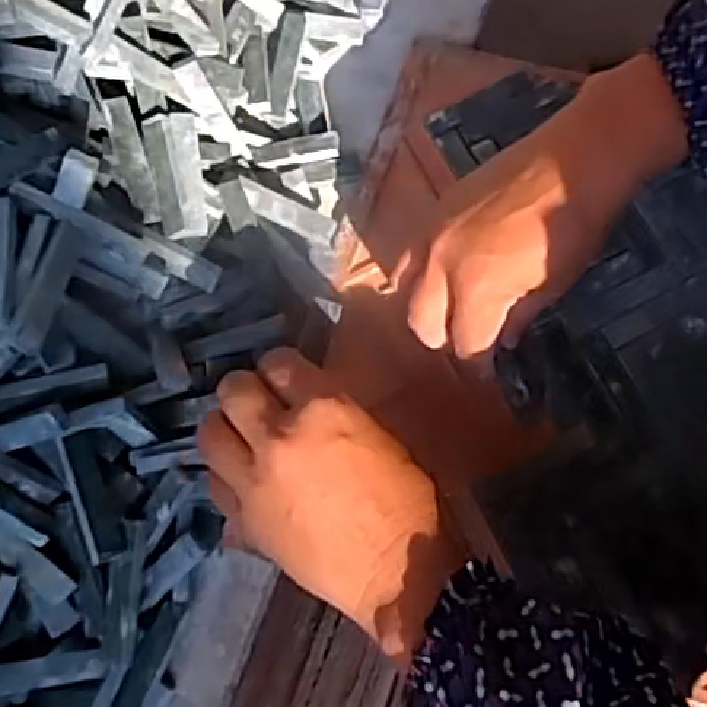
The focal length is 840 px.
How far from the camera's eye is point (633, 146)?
324mm

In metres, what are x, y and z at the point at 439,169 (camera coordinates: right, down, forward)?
(0.047, -0.097, 0.439)

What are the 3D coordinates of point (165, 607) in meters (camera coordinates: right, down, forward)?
(-0.084, 0.117, 0.410)

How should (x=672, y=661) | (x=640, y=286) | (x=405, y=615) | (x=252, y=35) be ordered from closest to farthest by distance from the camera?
(x=405, y=615) → (x=672, y=661) → (x=640, y=286) → (x=252, y=35)

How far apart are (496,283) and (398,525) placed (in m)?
0.104

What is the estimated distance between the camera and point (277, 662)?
1.848ft

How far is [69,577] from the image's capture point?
0.399 m

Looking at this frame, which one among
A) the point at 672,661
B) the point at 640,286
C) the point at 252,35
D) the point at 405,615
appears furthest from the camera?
the point at 252,35

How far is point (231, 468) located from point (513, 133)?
0.232m

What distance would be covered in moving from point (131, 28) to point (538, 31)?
2.633ft

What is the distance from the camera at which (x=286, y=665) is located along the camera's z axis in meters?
0.564

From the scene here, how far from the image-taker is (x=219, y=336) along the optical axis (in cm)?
43.2

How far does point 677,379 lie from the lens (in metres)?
0.391

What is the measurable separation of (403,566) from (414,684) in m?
0.041

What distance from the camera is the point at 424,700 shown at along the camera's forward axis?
0.959ft

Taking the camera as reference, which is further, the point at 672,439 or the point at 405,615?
the point at 672,439

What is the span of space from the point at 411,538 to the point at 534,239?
0.127 m

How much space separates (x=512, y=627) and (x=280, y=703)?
0.308 metres

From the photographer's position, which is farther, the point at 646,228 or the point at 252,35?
the point at 252,35

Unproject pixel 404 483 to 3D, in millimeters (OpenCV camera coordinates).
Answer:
(21, 50, 328)

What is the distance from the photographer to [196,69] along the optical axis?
16.46 inches

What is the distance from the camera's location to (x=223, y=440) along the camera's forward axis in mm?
348

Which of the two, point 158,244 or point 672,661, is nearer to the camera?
point 672,661
